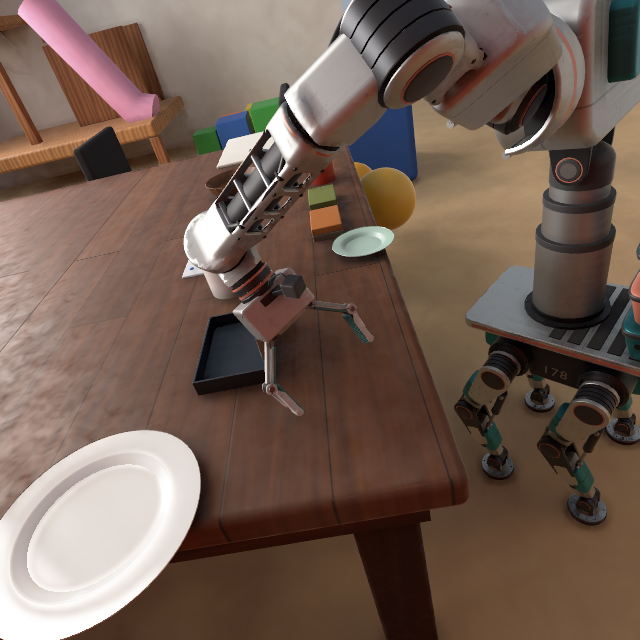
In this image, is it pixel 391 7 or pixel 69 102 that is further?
pixel 69 102

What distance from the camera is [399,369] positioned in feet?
2.495

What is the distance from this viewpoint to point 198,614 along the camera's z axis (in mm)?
1323

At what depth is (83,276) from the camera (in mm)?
1344

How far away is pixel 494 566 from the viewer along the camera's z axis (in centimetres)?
126.2

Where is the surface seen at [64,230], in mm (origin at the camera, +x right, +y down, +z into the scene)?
(-943, -330, 1729)

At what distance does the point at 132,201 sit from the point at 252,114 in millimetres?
3753

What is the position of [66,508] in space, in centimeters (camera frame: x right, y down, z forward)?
(-36.1, 26.8, 66.7)

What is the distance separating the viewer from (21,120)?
16.505ft

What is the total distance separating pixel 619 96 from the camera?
841 millimetres

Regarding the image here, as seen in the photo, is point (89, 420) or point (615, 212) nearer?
point (89, 420)

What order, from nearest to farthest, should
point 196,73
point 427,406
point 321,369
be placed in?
1. point 427,406
2. point 321,369
3. point 196,73

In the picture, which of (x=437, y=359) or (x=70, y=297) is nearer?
(x=70, y=297)

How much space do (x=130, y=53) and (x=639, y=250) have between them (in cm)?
576.9

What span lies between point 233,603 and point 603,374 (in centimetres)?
114.8

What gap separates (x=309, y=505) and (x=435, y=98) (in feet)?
1.670

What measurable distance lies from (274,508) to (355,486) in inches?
4.26

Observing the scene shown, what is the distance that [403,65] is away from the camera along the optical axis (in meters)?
0.414

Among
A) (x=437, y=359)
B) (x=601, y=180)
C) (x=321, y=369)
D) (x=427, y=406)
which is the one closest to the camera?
(x=427, y=406)

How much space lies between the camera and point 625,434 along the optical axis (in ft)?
4.795

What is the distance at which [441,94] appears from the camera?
51.7cm

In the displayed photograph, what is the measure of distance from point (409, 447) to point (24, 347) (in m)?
0.925

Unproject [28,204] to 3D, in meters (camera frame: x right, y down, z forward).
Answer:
(-1.344, -0.532, 2.160)
